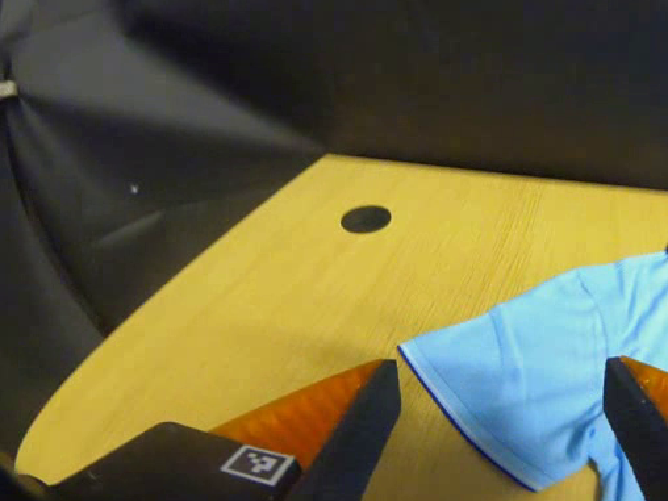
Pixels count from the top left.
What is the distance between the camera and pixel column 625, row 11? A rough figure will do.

22 centimeters

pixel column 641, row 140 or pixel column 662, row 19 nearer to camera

pixel column 662, row 19

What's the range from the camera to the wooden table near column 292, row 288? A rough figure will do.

36 centimeters

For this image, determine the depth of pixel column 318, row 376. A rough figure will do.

28 centimeters

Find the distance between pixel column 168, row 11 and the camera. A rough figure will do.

42 centimeters

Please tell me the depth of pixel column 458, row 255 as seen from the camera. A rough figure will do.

35 centimeters

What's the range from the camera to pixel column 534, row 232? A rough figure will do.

35 centimeters

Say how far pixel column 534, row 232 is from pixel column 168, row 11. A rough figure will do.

51 centimeters

